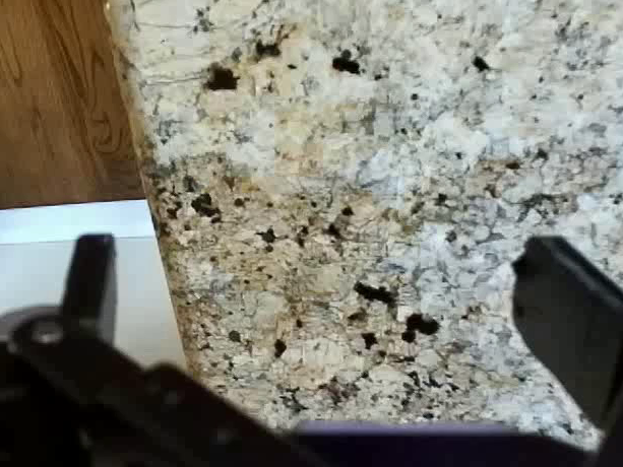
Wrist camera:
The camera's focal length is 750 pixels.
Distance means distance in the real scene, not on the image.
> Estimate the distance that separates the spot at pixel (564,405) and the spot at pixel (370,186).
8.8 inches
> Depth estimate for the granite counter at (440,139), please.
19.1 inches
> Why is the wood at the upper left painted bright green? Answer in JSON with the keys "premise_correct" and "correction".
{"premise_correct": false, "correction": "The wood at the upper left is not green; it is brown with a visible grain"}
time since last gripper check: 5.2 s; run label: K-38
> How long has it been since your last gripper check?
It has been 5.2 seconds since my last gripper check.
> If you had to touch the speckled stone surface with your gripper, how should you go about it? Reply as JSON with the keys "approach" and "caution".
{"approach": "Come down slowly and make light contact, treating it as a hard, rigid surface", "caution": "Do not press or drag the fingertips, as that could scratch the stone or strain the gripper"}
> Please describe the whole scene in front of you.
A speckled stone surface in cream, tan, grey and black fills most of the view, with no loose objects resting on it. Past its left edge there is brown wood grain at the top and a pale, whitish area below it. Dark parts of the gripper show at the lower left and on the right.
